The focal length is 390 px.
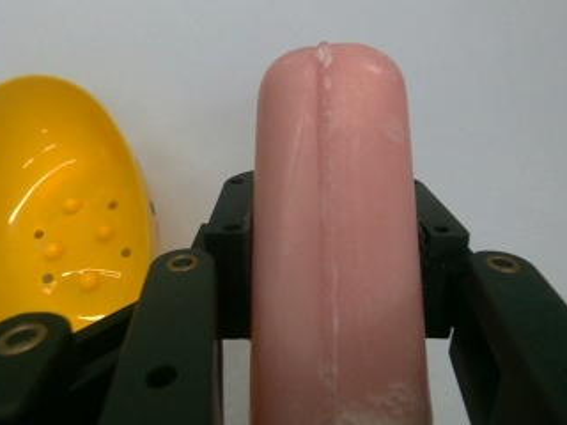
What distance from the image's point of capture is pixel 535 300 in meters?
0.06

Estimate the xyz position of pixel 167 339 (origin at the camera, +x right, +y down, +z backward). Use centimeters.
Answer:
(-1.7, 1.9, -5.7)

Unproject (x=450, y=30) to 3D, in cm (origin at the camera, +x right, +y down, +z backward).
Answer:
(11.5, -12.5, -25.8)

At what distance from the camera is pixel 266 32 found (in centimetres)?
25.0

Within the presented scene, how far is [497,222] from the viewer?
0.20m

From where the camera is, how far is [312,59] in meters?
0.08

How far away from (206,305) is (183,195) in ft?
0.47

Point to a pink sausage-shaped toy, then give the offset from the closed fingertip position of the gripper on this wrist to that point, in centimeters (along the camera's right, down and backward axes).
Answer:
(332,239), offset (0.1, 1.0, 3.5)

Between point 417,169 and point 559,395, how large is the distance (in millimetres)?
178

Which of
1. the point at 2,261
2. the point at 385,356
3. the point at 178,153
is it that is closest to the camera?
the point at 385,356

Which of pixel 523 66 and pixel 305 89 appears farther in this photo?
pixel 523 66

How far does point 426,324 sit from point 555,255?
6.13 inches

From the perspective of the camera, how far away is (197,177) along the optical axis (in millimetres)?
204

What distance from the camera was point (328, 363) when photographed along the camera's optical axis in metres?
0.07

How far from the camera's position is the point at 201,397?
48 mm

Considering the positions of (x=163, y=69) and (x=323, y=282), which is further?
(x=163, y=69)

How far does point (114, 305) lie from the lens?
0.502 feet

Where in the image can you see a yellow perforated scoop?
[27, 213]

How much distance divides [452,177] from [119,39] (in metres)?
0.22
